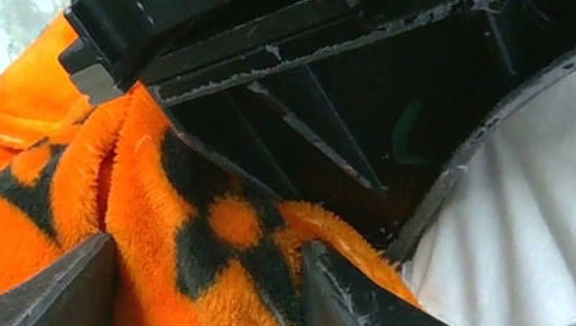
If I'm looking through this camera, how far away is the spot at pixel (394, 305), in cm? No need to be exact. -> 10 cm
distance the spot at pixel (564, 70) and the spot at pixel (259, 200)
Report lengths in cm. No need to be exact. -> 7 cm
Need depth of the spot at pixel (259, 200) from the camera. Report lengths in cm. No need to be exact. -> 14 cm
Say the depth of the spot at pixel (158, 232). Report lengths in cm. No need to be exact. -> 13 cm
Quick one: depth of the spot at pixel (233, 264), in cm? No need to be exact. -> 13 cm
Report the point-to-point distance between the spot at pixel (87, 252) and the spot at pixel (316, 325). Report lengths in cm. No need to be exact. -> 5 cm
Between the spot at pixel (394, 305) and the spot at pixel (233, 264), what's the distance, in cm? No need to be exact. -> 4 cm
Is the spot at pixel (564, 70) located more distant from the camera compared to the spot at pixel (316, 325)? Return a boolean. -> false
